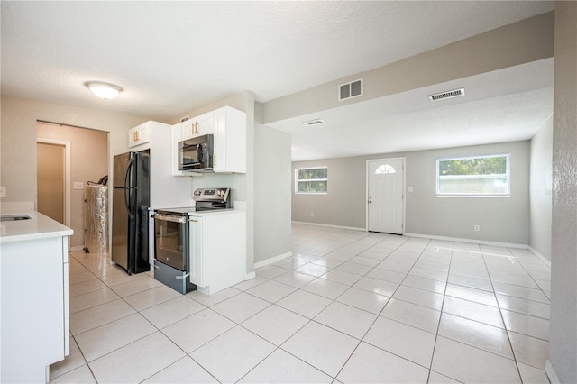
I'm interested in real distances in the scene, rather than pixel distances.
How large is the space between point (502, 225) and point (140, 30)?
6.96 m

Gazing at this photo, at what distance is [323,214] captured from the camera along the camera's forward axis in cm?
781

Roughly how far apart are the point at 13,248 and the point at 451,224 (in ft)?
22.9

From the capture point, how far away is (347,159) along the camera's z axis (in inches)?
289

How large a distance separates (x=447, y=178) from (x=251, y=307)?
5.69 meters

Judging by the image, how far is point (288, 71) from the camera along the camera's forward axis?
2549 millimetres

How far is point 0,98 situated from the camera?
2988 millimetres

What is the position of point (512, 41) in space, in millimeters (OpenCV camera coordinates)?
(1761, -1187, 1822)

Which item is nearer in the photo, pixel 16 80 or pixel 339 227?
pixel 16 80

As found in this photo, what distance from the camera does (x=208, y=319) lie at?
2.10 meters

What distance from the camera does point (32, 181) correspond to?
3.19m

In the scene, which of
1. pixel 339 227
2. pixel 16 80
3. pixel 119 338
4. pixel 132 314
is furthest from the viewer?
pixel 339 227

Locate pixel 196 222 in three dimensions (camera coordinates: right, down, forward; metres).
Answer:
(-1.02, 0.34, 2.59)

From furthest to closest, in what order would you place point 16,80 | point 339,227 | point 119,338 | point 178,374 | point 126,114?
point 339,227, point 126,114, point 16,80, point 119,338, point 178,374

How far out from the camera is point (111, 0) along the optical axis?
1578 mm

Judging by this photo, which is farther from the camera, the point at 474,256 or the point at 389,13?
the point at 474,256

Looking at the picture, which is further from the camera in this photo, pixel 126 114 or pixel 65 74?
pixel 126 114

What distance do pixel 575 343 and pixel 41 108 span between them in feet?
18.6

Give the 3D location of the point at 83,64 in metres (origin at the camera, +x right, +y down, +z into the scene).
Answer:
(-2.10, -1.30, 2.37)

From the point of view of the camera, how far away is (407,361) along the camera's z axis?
1.59 metres

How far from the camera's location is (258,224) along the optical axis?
3.48 metres

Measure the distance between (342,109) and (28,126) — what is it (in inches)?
165

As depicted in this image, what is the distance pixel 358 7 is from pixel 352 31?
25 centimetres
